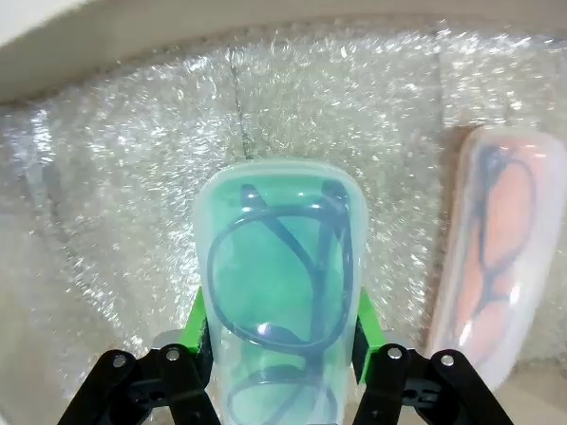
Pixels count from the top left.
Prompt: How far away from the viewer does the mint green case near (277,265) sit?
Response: Approximately 0.110m.

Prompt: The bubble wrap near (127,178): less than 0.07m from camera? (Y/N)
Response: N

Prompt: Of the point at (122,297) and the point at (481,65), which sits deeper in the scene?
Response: That would be the point at (122,297).

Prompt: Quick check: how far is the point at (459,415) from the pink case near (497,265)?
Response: Roughly 0.101m.

